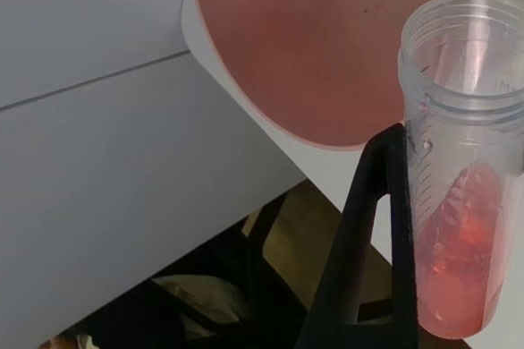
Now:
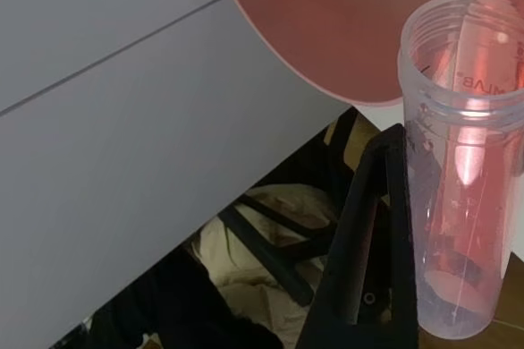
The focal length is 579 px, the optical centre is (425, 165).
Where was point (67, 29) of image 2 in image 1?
[13, 54]
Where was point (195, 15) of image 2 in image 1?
[146, 68]
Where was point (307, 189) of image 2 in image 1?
[217, 282]
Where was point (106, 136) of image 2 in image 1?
[24, 182]
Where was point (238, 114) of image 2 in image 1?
[166, 183]
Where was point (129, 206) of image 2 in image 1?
[27, 269]
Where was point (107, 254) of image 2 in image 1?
out of view
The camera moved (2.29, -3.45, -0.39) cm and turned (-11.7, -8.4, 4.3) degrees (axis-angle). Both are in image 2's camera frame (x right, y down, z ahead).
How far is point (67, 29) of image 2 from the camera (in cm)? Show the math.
In image 1: (13, 54)
Lens distortion: small
Without the rotation = (13, 54) rotated by (11.7, 8.4, -4.3) degrees = (101, -31)
Disparity in y = -31 - 29 = -60 px
Pixels from centre = -31 - 165 = -196 px
Depth = (focal length × move down - pixels from centre × move ahead) / disparity = (579 × (-3.45) - (-196) × (-0.39)) / (-60) = (-1997.55 - 76.44) / (-60) = -2073.99 / (-60) = 34.6 cm
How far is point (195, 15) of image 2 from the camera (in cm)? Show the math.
In image 1: (146, 68)
Lens distortion: small
Without the rotation = (146, 68) rotated by (11.7, 8.4, -4.3) degrees = (222, -31)
Disparity in y = -31 - 15 = -46 px
Pixels from centre = -31 - 165 = -196 px
Depth = (focal length × move down - pixels from centre × move ahead) / disparity = (579 × (-3.45) - (-196) × (-0.39)) / (-46) = (-1997.55 - 76.44) / (-46) = -2073.99 / (-46) = 45.1 cm
